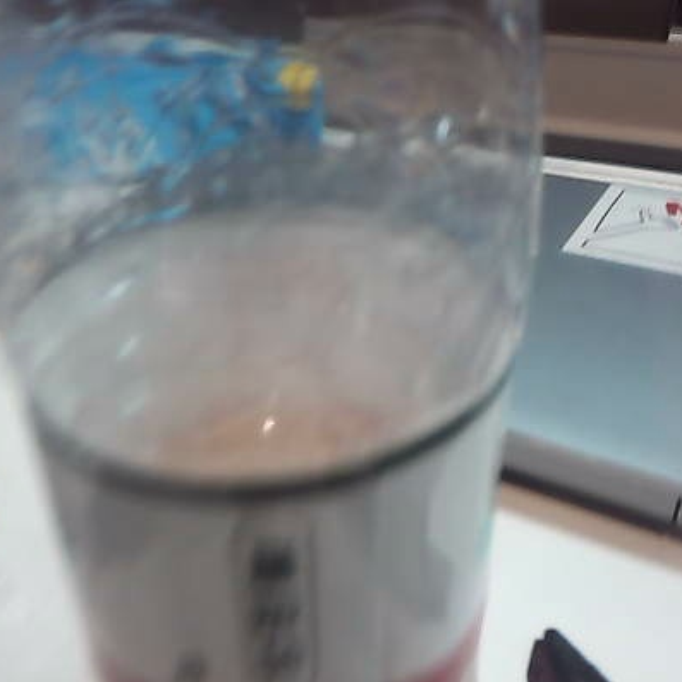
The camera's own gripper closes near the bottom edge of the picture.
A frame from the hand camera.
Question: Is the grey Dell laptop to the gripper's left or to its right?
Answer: I'm going with right.

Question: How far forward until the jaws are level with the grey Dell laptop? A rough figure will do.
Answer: Around 16 cm to go.

